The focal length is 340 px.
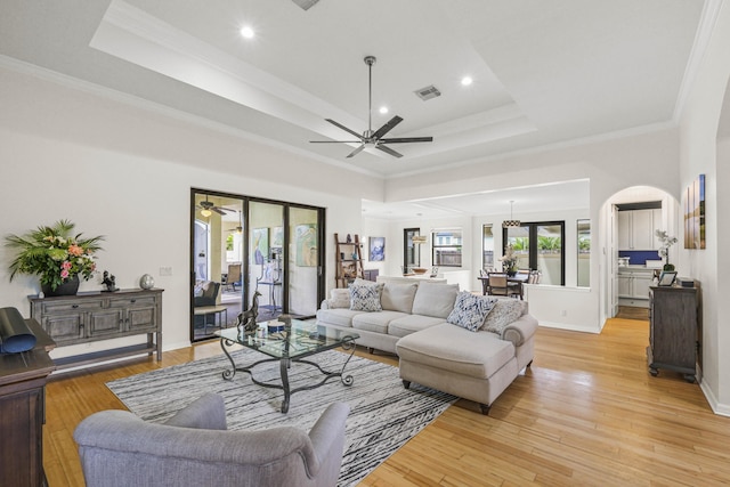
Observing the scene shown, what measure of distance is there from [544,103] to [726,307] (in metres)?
2.72

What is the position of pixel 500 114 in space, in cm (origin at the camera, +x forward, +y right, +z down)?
(508, 202, -193)

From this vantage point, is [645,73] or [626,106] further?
[626,106]

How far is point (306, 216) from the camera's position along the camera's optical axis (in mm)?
6621

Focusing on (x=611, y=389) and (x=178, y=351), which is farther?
(x=178, y=351)

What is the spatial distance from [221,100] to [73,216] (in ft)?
6.96

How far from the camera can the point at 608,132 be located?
16.7 feet

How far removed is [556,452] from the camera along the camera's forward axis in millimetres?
2314

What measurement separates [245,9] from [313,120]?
2.06 m

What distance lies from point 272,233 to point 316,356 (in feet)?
8.69

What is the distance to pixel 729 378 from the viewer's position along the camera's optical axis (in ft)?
9.12

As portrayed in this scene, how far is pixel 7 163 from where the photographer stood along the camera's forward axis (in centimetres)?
345

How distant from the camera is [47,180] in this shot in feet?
12.1

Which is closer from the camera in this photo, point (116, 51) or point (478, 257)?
point (116, 51)

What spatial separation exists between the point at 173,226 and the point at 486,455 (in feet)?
14.6

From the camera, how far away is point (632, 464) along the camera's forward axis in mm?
2189

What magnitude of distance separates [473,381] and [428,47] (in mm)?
3254

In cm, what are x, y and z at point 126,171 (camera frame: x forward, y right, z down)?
(420, -295, -89)

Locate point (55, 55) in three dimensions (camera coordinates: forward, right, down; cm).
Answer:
(332, -302, -184)

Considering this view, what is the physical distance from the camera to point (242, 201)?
5512mm

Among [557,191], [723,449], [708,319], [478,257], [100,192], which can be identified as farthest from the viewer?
[478,257]

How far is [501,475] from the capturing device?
2084 mm

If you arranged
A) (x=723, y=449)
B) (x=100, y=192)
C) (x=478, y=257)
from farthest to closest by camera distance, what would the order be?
1. (x=478, y=257)
2. (x=100, y=192)
3. (x=723, y=449)
